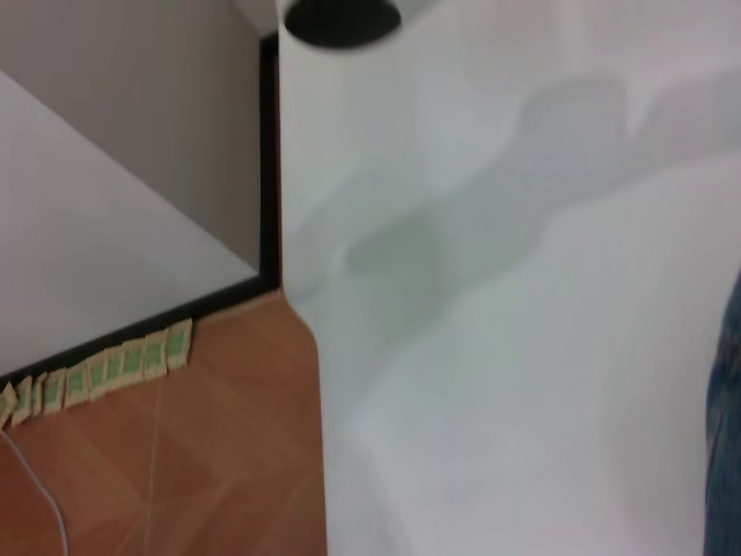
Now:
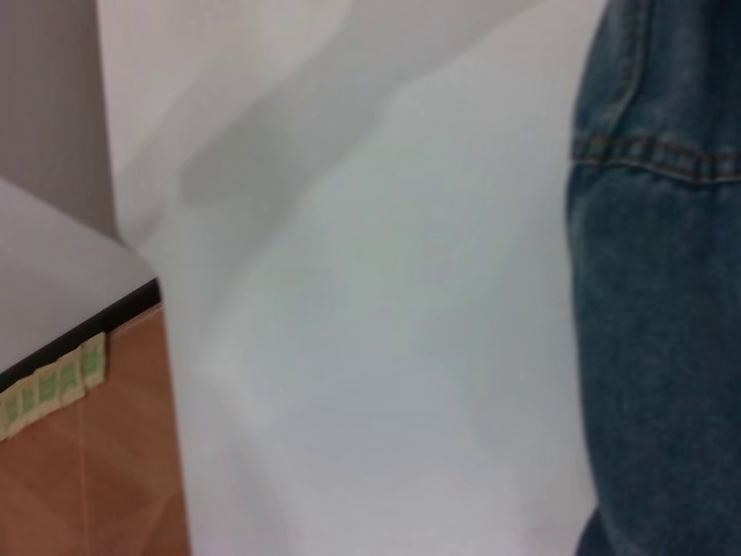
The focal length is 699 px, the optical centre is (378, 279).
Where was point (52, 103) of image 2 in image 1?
[182, 104]
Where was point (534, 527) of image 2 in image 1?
out of view
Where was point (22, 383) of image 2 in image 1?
[109, 352]
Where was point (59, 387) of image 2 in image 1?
[143, 362]
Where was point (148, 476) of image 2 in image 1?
[214, 462]
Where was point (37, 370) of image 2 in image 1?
[125, 342]
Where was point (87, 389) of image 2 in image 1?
[169, 369]
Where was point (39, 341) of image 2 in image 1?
[133, 316]
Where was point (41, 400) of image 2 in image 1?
[124, 370]
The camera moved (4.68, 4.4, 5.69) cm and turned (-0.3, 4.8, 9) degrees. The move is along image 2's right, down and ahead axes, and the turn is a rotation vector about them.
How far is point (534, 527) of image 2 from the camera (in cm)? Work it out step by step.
Same point in image 1: out of view, so can't triangulate
Estimated depth ≈ 23.4 cm
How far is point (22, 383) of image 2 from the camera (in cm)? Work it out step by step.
Same point in image 1: (109, 352)
Lens distortion: small
Without the rotation = (109, 352) rotated by (0.3, -4.8, -9) degrees = (55, 398)
Disparity in x = 55 − 22 = 33 px
Pixels from centre = 55 − 378 = -323 px
Depth = (focal length × move right − pixels from centre × move ahead) ÷ disparity = (699 × 4.68 − (-323) × 5.69) ÷ 33 = (3271.32 − (-1837.87)) ÷ 33 = 5109.19 ÷ 33 = 154.8 cm
